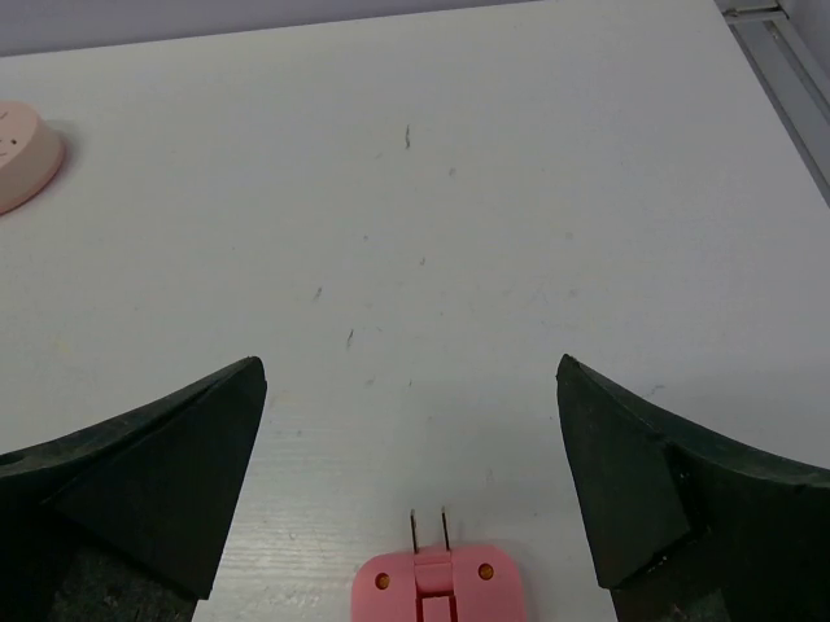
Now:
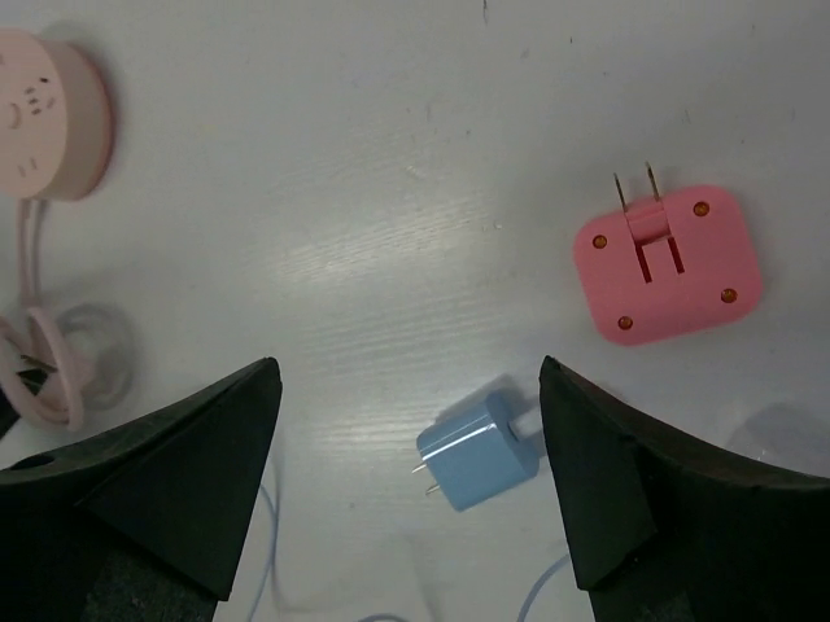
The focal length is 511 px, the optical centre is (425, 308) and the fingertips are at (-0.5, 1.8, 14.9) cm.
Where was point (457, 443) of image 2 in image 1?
out of view
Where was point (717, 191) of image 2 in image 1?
[504, 556]
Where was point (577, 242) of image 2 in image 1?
[360, 576]
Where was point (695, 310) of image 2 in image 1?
out of view
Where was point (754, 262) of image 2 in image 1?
out of view
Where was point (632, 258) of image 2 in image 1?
[410, 609]
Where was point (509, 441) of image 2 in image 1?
out of view
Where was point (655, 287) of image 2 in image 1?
out of view
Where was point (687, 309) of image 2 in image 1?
out of view
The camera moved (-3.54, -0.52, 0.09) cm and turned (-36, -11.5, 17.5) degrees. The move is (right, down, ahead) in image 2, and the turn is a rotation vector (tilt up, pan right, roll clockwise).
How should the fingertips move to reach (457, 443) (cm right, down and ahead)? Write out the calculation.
Same point in image 1: out of view, so can't triangulate
Estimated depth ≈ 23.6 cm
Right of the camera = (x - centre x) * depth / focal length = (457 - 425) * 23.6 / 511 = 1.5 cm
Down from the camera = (y - centre y) * depth / focal length = (443 - 308) * 23.6 / 511 = 6.2 cm
From the fingertips = (right, down, depth) - fingertips = (1.5, 6.2, 23.6) - (-0.5, 1.8, 14.9) = (2.0, 4.4, 8.7) cm
Between the fingers? no
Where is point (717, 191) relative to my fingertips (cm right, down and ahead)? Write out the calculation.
Same point in image 1: (504, 556)
Lens distortion: small
Corrected for the turn = (504, 556) rotated by (36, 11.5, -17.5) degrees = (627, 174)
Disparity in x = 627 - 717 = -90 px
Pixels from centre = 627 - 425 = 202 px
Depth = (focal length * move right - pixels from centre * move ahead) / disparity = (511 * (-3.54) - 202 * 0.09) / (-90) = (-1808.94 - 18.18) / (-90) = -1827.12 / (-90) = 20.3 cm
Right of the camera ≈ 11.8 cm
Down from the camera ≈ -4.7 cm
From the fingertips = (right, down, depth) - fingertips = (11.8, -4.7, 20.3) - (-0.5, 1.8, 14.9) = (12.3, -6.5, 5.4) cm
Between the fingers? no
